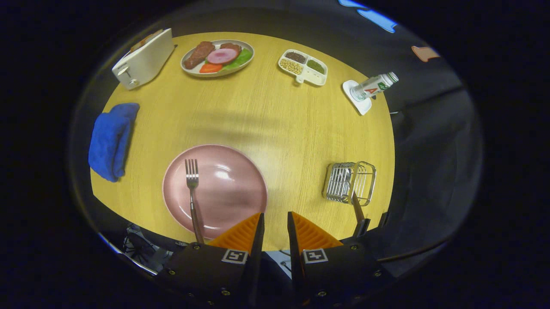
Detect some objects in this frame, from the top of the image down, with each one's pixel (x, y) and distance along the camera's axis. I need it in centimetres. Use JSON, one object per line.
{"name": "green lettuce", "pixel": [241, 59], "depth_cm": 28.3}
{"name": "white divided tray", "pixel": [311, 76], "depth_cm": 36.2}
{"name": "white bottle", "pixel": [372, 86], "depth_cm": 31.7}
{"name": "white coaster", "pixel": [363, 106], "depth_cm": 42.6}
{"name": "silver fork", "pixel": [191, 168], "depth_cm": 23.6}
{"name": "metal wire basket", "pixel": [342, 179], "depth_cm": 31.6}
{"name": "pink plate", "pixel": [231, 189], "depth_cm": 26.3}

